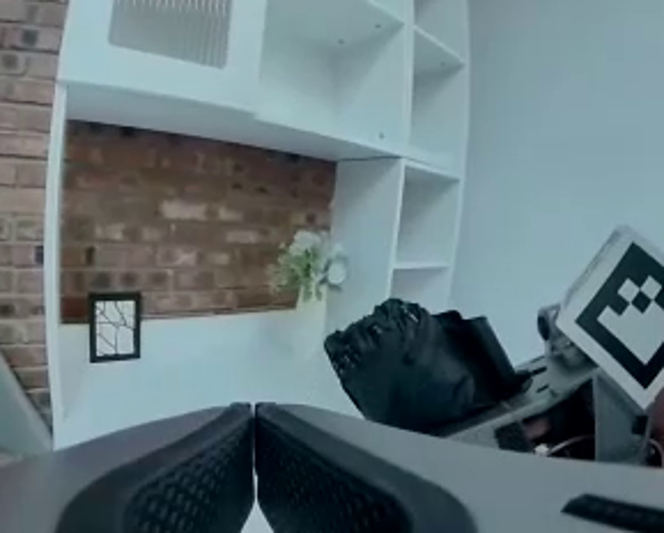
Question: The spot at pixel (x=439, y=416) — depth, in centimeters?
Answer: 21.4 cm

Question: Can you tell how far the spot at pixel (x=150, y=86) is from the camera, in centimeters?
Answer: 38.9 cm

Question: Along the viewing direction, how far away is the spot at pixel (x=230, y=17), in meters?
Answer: 0.443 m

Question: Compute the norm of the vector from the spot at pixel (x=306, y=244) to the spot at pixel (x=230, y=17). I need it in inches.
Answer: 18.3 in

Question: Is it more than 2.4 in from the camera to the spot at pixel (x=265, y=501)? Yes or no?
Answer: yes

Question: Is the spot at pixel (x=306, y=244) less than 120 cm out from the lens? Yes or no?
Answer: yes

